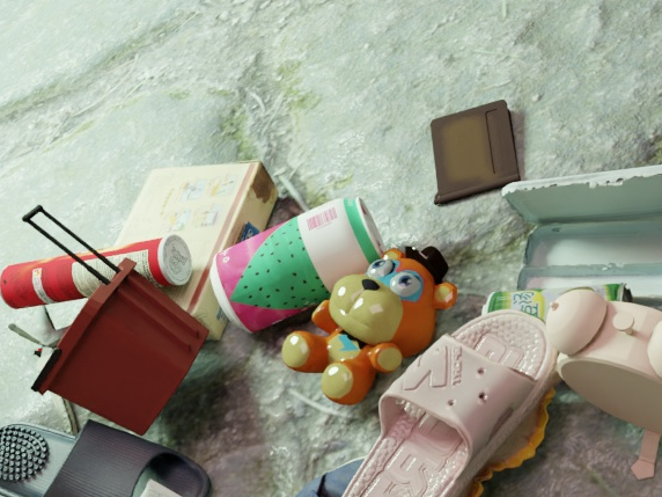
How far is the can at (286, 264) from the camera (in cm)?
106.2
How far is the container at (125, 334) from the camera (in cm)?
101.0
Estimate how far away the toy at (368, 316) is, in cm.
98.6
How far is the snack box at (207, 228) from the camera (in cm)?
116.7
